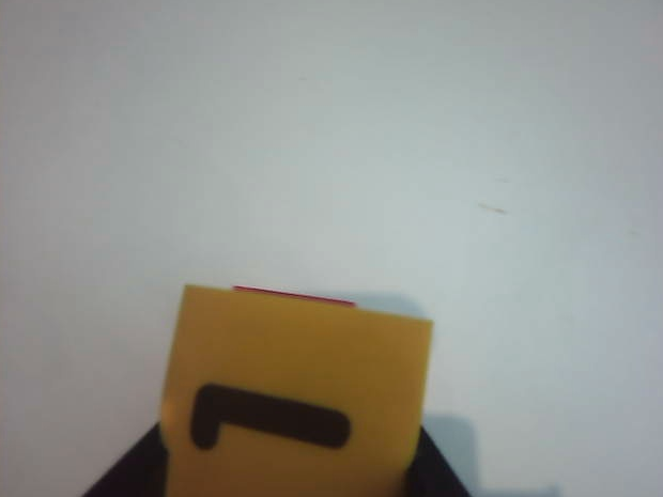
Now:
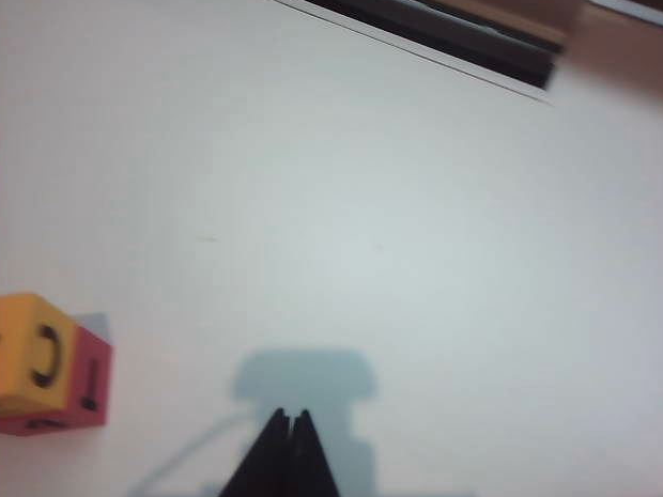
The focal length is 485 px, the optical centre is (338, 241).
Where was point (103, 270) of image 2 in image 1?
[344, 213]
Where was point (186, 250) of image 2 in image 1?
[457, 212]
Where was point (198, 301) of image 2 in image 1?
[467, 289]
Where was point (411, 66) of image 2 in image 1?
out of view
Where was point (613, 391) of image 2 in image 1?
out of view
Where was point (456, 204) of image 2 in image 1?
out of view
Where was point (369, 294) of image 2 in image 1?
out of view
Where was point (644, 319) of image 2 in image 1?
out of view
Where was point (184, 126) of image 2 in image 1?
[469, 41]
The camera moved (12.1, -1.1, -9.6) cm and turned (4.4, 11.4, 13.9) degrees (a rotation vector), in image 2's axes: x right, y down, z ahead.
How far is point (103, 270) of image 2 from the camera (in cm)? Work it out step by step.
Same point in image 1: (344, 213)
Lens distortion: small
With the camera's turn undone = (344, 213) rotated by (-4.4, -11.4, -13.9) degrees = (245, 261)
Disparity in x = 245 − 103 = 142 px
Pixels from centre = 245 − 338 = -93 px
Depth = (focal length × move right − pixels from centre × move ahead) / disparity = (485 × 12.1 − (-93) × (-9.6)) / 142 = (5868.5 − 892.8) / 142 = 4975.7 / 142 = 35.0 cm
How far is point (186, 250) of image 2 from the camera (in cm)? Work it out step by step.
Same point in image 1: (457, 212)
Lens distortion: small
With the camera's turn undone = (457, 212) rotated by (-4.4, -11.4, -13.9) degrees = (353, 234)
Disparity in x = 353 − 186 = 167 px
Pixels from centre = 353 − 338 = 15 px
Depth = (focal length × move right − pixels from centre × move ahead) / disparity = (485 × 12.1 − 15 × (-9.6)) / 167 = (5868.5 − (-144)) / 167 = 6012.5 / 167 = 36.0 cm
